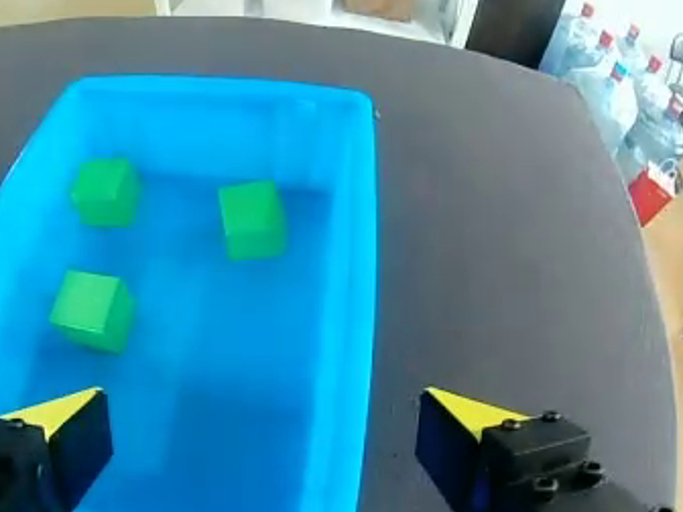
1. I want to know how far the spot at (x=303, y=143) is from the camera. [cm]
About 23.0cm.
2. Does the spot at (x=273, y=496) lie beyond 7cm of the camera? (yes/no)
Yes.
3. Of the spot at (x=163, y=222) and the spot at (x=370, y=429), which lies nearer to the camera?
The spot at (x=370, y=429).
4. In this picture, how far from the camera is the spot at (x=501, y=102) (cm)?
About 34.3cm.
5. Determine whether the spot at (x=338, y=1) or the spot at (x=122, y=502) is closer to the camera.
The spot at (x=122, y=502).
